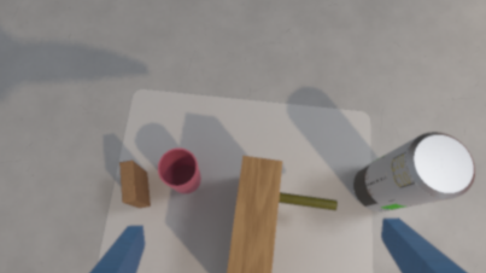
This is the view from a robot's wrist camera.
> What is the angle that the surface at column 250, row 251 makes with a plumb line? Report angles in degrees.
90
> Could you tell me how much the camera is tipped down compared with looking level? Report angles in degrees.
74
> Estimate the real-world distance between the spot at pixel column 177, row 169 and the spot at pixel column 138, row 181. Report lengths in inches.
2.4
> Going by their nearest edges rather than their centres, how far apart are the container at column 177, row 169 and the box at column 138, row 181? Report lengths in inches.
0.9
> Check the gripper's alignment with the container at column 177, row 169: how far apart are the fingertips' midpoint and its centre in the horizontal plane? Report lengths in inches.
3.5
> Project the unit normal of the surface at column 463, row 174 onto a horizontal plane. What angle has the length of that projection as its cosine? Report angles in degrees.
90
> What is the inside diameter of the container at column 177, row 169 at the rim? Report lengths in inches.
1.4
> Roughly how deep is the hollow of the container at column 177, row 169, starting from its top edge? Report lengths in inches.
2.5
